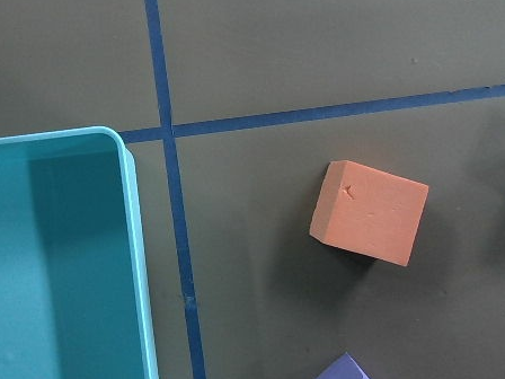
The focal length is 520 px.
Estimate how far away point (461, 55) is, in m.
0.434
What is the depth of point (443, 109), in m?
0.432
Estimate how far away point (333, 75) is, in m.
0.425
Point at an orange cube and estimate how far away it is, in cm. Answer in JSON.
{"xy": [369, 208], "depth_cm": 36.6}
